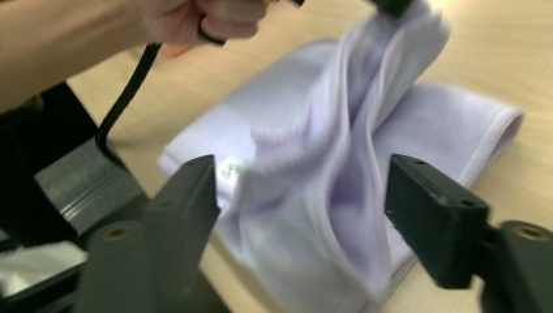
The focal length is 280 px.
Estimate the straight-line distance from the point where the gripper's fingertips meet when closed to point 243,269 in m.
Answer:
0.093

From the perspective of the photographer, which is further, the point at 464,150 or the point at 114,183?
the point at 114,183

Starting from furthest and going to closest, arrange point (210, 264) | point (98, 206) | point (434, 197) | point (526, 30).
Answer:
point (98, 206)
point (526, 30)
point (210, 264)
point (434, 197)

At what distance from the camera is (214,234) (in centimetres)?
19.6

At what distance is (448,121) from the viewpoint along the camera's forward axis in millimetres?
189

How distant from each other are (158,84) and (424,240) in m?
0.387

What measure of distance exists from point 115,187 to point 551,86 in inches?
57.94

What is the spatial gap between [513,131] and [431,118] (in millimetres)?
48

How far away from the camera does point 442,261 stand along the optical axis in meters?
0.067

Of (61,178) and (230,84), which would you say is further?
(61,178)

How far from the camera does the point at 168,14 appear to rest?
7.96 inches

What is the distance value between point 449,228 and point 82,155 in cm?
185.7

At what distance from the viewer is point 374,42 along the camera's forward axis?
157 millimetres

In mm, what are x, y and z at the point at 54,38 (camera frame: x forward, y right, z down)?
(203, -160, -85)

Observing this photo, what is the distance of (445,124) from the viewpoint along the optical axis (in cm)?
19.0

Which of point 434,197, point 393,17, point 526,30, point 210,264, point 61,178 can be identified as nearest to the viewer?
point 434,197

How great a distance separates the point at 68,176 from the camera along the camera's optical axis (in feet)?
4.797

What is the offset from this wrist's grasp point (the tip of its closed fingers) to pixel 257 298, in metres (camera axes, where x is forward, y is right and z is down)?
(0.049, -0.019, 0.074)

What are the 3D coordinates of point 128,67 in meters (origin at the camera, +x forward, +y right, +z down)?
(0.459, -0.240, -0.145)

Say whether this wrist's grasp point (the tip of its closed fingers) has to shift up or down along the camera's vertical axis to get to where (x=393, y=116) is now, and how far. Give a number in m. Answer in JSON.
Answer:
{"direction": "up", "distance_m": 0.036}

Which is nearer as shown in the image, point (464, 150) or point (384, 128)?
point (464, 150)

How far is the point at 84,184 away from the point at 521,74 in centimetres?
164.0

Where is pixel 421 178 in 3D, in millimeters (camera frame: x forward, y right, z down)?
(79, 41, 6)

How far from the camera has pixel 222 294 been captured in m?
0.168

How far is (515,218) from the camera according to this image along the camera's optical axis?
15.4cm

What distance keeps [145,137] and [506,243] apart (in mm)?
312

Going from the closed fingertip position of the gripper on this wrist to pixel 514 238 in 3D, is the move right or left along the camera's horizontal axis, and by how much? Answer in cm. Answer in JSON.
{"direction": "right", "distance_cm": 4.0}
